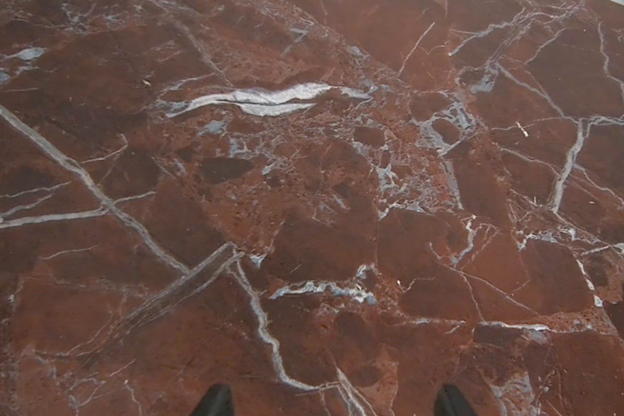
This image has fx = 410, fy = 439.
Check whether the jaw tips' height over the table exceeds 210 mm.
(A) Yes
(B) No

B

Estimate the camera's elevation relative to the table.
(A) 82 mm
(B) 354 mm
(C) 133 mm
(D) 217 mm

D

